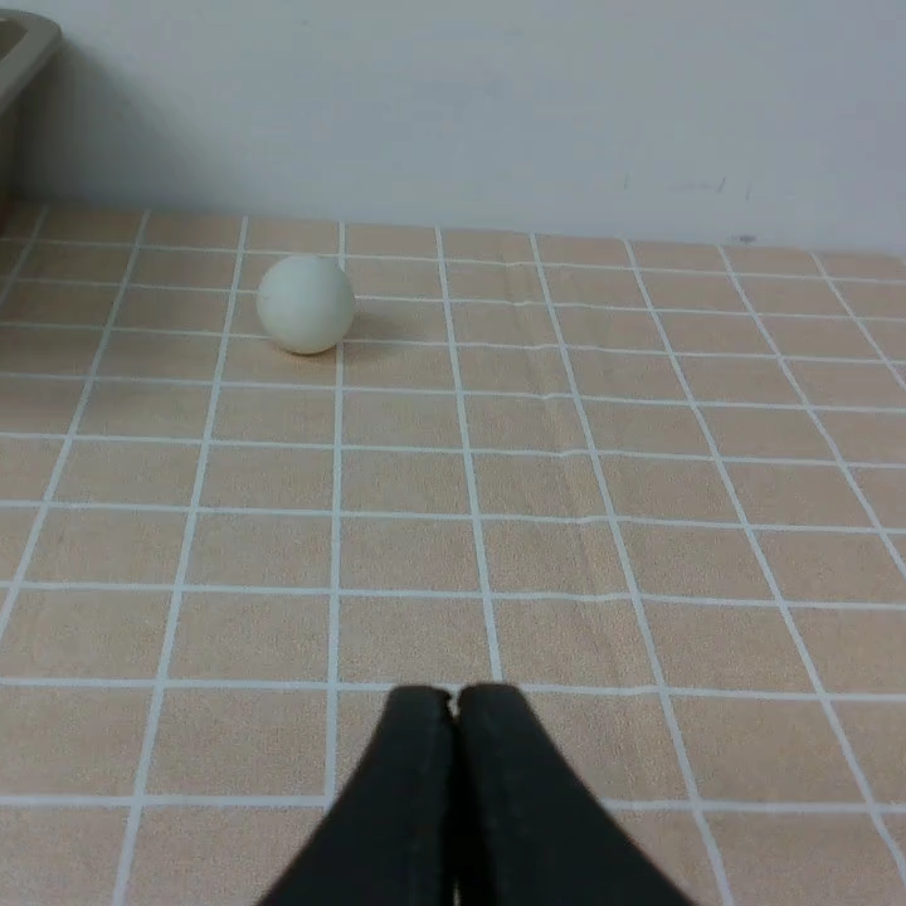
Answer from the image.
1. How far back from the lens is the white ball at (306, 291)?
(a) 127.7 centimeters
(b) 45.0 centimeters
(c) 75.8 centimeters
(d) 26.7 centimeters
(b) 45.0 centimeters
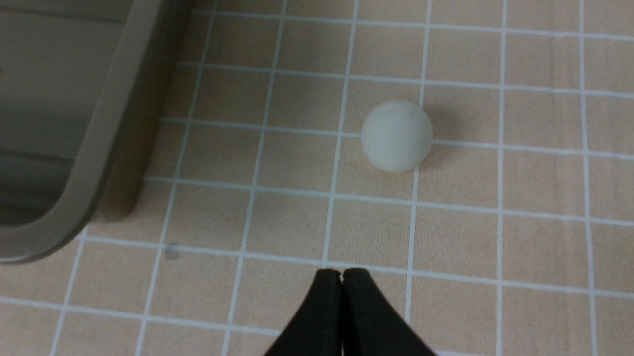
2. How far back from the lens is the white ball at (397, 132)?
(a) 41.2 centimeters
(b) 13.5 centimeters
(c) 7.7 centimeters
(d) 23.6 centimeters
(d) 23.6 centimeters
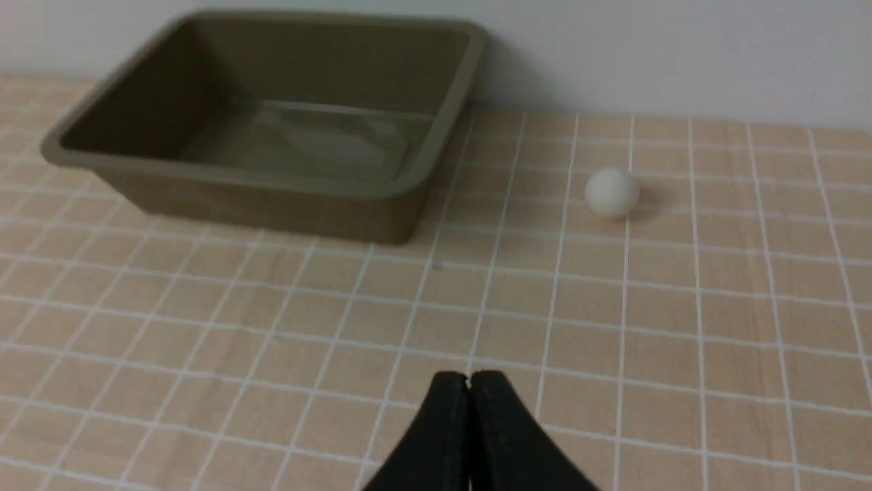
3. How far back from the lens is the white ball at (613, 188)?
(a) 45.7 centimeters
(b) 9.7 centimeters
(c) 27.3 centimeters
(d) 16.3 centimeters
(a) 45.7 centimeters
